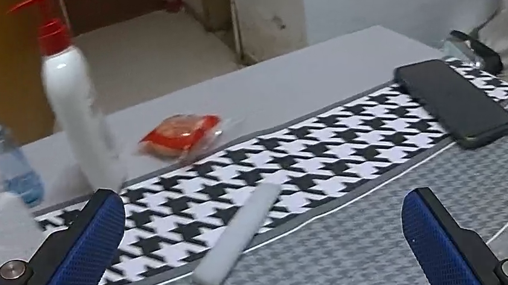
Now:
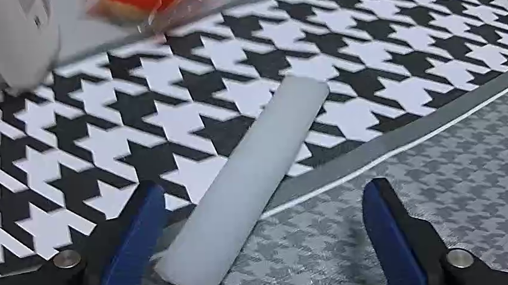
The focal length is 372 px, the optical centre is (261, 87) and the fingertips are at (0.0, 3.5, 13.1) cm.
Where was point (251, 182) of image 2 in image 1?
[238, 237]
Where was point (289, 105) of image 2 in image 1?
[259, 198]
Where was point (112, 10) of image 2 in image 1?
[157, 150]
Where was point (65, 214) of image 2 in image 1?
[142, 259]
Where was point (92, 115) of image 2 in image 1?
[152, 210]
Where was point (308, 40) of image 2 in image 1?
[274, 162]
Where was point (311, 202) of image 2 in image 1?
[269, 244]
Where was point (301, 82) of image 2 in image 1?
[267, 186]
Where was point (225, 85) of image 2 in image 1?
[227, 191]
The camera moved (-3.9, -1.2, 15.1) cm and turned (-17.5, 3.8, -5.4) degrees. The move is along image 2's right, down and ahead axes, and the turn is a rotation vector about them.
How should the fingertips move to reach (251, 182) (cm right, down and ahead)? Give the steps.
In image 1: (238, 237)
Lens distortion: too large to triangulate
Estimated depth ≈ 13.9 cm
Right of the camera = (x - centre x) × depth / focal length = (251 - 261) × 13.9 / 372 = -0.4 cm
Down from the camera = (y - centre y) × depth / focal length = (182 - 87) × 13.9 / 372 = 3.5 cm
From the fingertips = (right, down, depth) - fingertips = (-0.4, 3.5, 13.9) - (0.0, 3.5, 13.1) = (-0.4, 0.0, 0.8) cm
Is that point where the fingertips would close? maybe
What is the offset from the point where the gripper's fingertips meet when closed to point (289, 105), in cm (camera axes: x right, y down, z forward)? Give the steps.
In image 1: (259, 198)
Lens distortion: small
Without the rotation = (259, 198) rotated by (17.5, -3.8, 5.4) degrees = (230, 80)
Shift in x = 230 - 289 = -59 px
Pixels from centre = 230 - 261 = -31 px
Depth = (focal length × move right - pixels from centre × move ahead) / shift = (372 × (-3.9) - (-31) × 15.1) / (-59) = (-1450.8 - (-468.1)) / (-59) = -982.7 / (-59) = 16.7 cm
Right of the camera = (x - centre x) × depth / focal length = (289 - 261) × 16.7 / 372 = 1.3 cm
Down from the camera = (y - centre y) × depth / focal length = (105 - 87) × 16.7 / 372 = 0.8 cm
From the fingertips = (right, down, depth) - fingertips = (1.3, 0.8, 16.7) - (0.0, 3.5, 13.1) = (1.3, -2.7, 3.6) cm
Is that point where the fingertips would close? no
